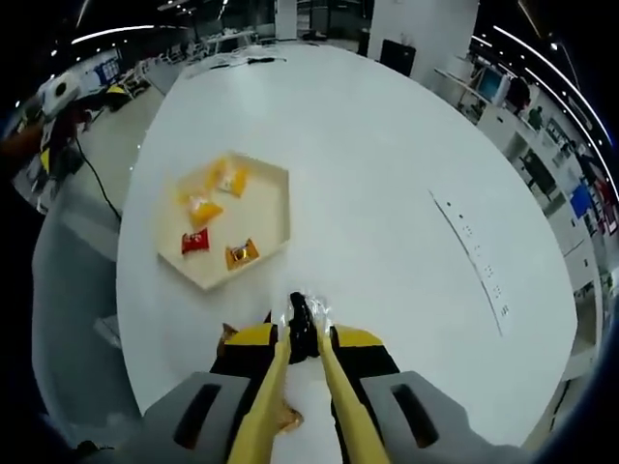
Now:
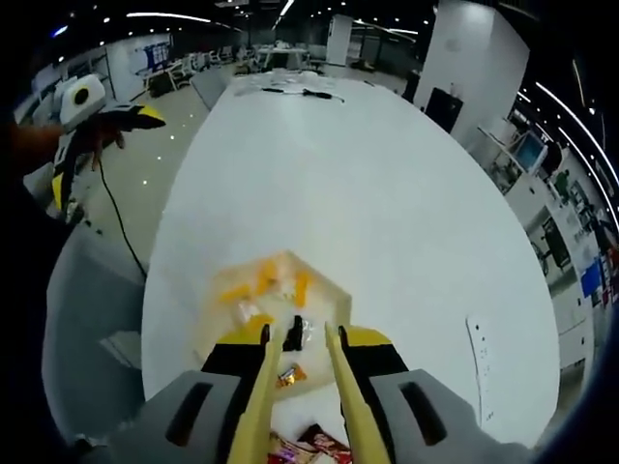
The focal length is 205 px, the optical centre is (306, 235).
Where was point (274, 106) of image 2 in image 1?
[224, 79]
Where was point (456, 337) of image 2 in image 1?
[427, 213]
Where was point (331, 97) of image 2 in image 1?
[274, 59]
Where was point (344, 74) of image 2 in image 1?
[296, 46]
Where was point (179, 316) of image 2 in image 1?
[147, 237]
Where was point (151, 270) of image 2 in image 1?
[125, 213]
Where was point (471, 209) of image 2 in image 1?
[421, 117]
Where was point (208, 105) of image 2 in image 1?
[164, 92]
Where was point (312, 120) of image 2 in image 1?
[257, 78]
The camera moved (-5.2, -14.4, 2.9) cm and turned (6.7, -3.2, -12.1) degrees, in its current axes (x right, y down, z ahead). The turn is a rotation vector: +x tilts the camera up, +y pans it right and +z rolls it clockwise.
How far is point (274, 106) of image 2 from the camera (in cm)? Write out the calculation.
In image 1: (224, 79)
Lens distortion: too large to triangulate
Depth by eye ≈ 70.3 cm
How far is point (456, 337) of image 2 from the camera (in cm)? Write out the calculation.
In image 1: (427, 213)
Lens distortion: too large to triangulate
Depth by eye ≈ 26.2 cm
